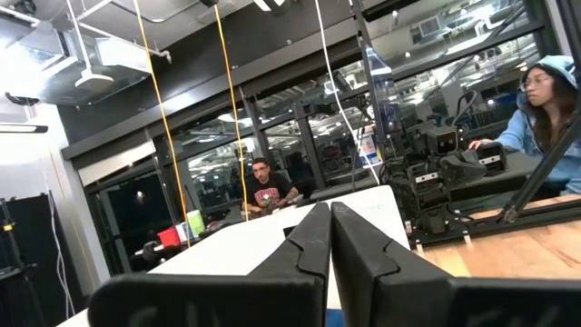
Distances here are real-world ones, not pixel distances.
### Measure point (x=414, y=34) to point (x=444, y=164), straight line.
292.5 cm

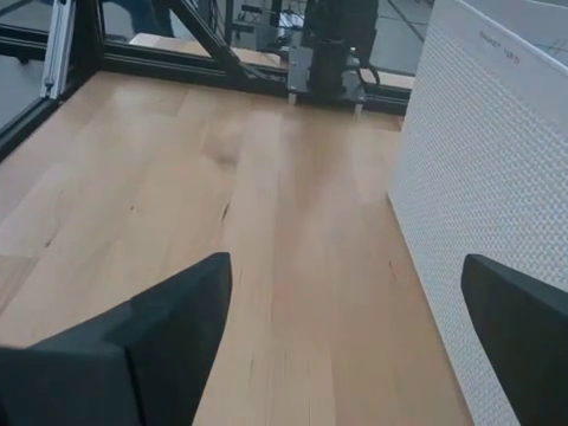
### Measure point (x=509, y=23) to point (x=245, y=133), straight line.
32.4 cm

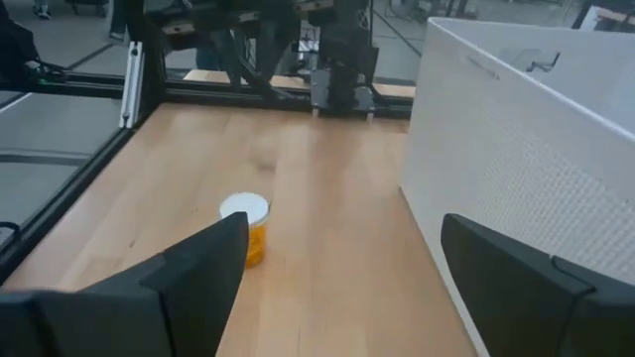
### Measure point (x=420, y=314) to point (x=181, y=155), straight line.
38.7 cm

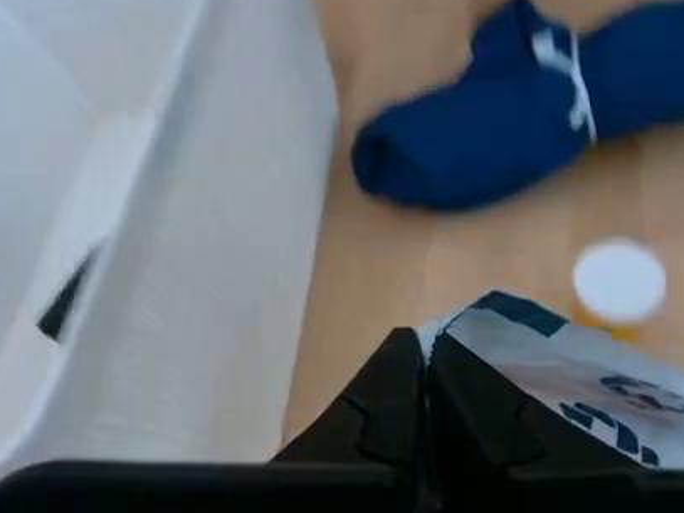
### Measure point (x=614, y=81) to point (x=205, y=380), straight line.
31.2 cm

